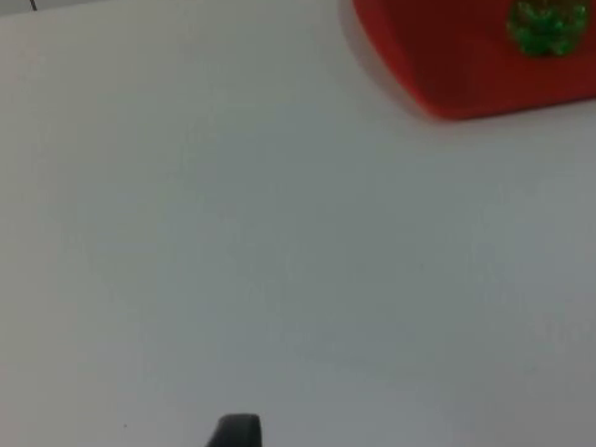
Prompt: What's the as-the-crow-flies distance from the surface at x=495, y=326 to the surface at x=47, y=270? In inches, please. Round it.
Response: 12

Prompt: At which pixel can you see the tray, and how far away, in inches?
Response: x=438, y=45, 26 inches

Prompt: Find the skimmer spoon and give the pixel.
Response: can't see any skimmer spoon

